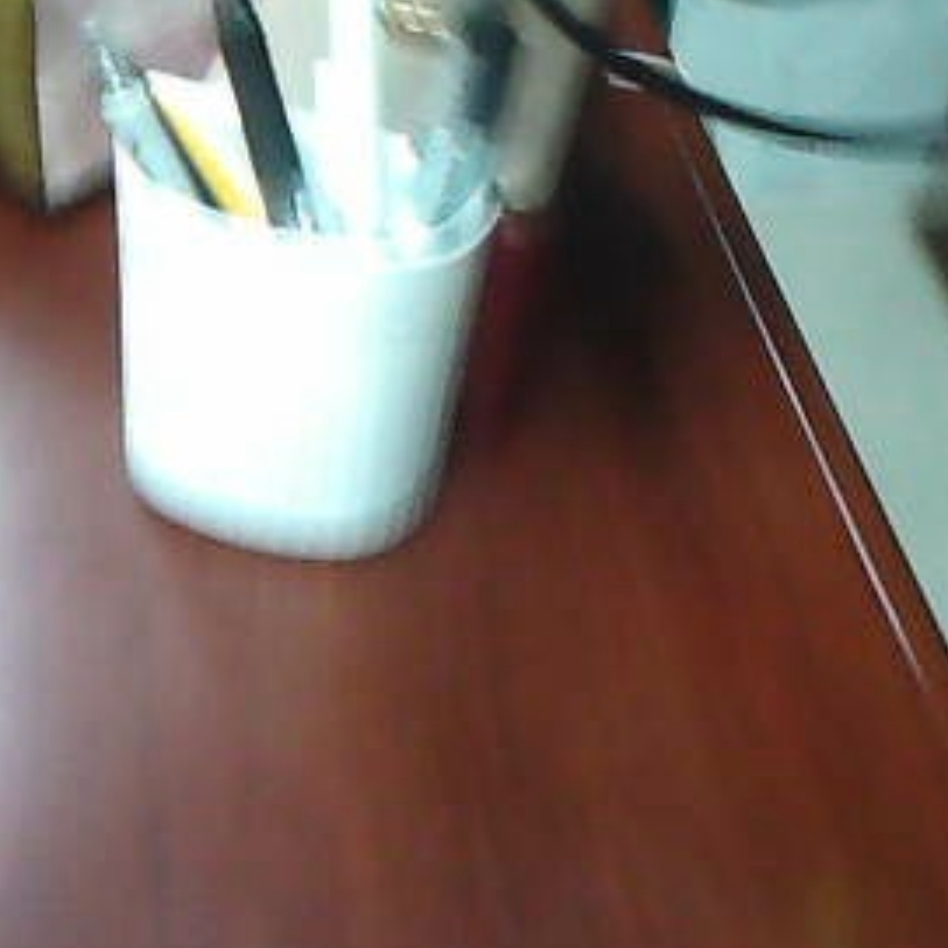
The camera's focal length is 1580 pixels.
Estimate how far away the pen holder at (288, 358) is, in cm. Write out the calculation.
Real size ≈ 8.2 cm
Edge pixels: (122, 339), (453, 393)
Size in the image = √((453 - 122)² + (393 - 339)²) = 335 px
Depth = focal length × real size / size in the image = 1580 × 8.2 / 335 = 38.7 cm
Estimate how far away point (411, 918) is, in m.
0.355
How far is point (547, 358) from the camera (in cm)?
49.2
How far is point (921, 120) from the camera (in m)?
1.757
